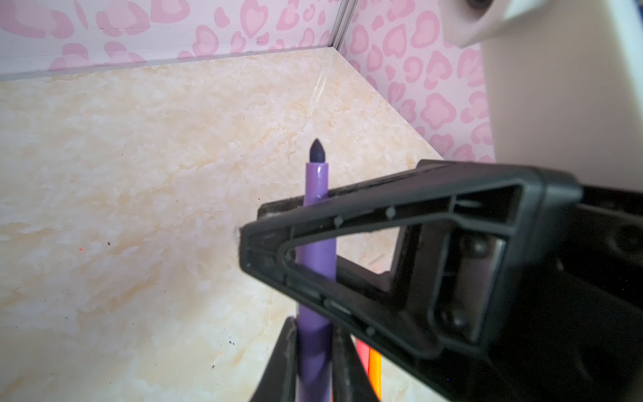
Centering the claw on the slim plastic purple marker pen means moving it 0.2 cm to the right and 3.6 cm up.
